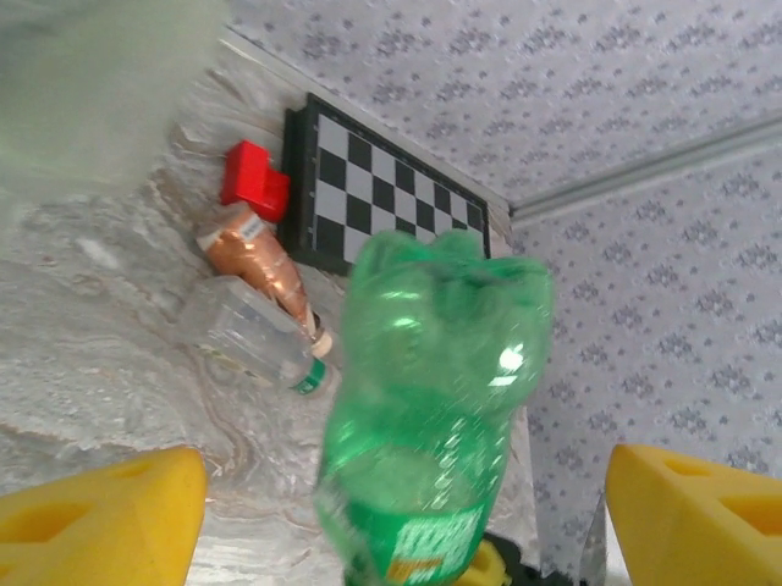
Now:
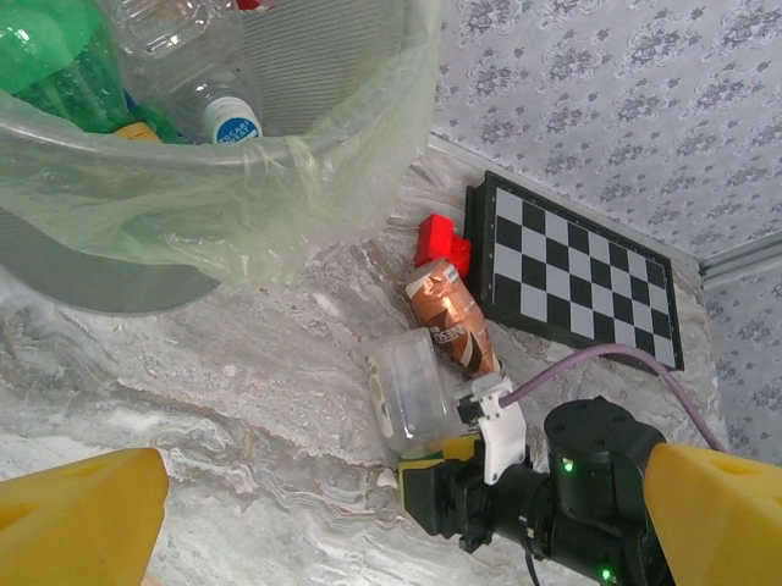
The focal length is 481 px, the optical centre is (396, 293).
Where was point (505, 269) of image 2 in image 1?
[327, 210]
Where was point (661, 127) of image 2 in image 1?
[489, 67]
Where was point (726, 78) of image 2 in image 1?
[551, 24]
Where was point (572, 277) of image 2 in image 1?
[398, 220]
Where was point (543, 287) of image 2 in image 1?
[367, 230]
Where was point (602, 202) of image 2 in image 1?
[429, 138]
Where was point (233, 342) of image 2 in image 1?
out of view
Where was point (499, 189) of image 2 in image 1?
[322, 116]
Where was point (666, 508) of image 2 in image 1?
on the gripper
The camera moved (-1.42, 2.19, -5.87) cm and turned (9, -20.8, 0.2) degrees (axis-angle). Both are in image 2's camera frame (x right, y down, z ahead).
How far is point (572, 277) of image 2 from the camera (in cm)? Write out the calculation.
Match in image 1: (398, 220)
Lens distortion: small
With the camera's turn undone = (398, 220) rotated by (-9, 20.8, -0.2) degrees = (580, 294)
Shift in y = 294 − 277 = 17 px
Pixels from centre = 294 − 293 = 1 px
Depth = (focal length × move down − pixels from centre × move ahead) ÷ shift = (481 × 2.19 − 1 × (-5.87)) ÷ 17 = (1053.39 − (-5.87)) ÷ 17 = 1059.26 ÷ 17 = 62.3 cm
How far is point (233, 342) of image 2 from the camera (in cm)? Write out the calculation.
Match in image 1: out of view, so can't triangulate
Estimated depth ≈ 43.0 cm
